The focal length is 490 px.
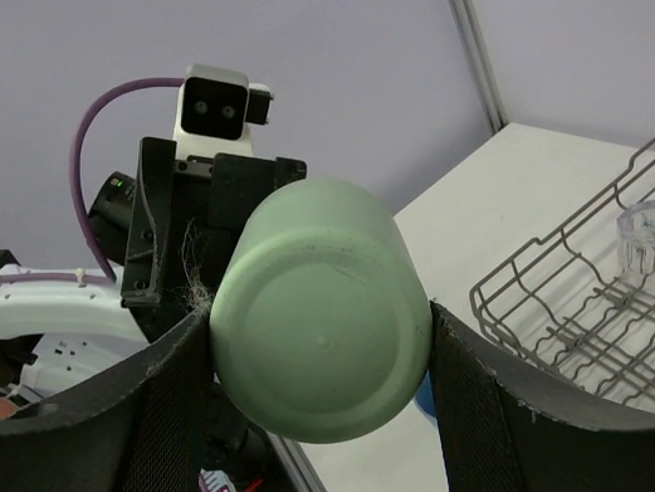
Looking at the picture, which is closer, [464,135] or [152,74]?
[152,74]

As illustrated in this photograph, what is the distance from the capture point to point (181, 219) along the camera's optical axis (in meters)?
0.306

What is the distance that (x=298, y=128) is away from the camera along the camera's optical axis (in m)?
0.869

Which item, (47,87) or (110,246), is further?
(47,87)

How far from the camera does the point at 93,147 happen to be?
2.399ft

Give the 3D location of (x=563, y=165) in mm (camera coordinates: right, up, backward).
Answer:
(404, 137, -834)

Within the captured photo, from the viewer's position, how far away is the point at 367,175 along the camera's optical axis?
97.1cm

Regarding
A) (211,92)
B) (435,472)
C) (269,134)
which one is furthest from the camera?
(269,134)

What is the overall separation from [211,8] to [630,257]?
0.666 metres

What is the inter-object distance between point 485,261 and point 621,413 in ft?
2.344

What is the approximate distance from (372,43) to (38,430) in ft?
2.971

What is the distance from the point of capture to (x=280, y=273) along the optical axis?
12.4cm

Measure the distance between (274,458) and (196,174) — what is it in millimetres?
477

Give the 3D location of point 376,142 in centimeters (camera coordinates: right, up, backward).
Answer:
(9.5, 19.9, -95.3)

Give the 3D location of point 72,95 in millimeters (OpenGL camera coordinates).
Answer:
(-362, 214, -695)

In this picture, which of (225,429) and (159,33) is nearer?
(225,429)

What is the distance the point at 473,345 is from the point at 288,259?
48mm

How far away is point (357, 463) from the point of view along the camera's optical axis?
608mm

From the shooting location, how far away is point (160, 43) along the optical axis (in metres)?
0.722

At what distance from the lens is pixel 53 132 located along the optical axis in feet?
2.296

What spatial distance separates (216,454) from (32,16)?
24.03 inches

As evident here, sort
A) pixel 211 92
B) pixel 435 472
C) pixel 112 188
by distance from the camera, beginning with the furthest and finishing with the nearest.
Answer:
pixel 435 472, pixel 112 188, pixel 211 92

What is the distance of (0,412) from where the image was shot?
2.082 ft
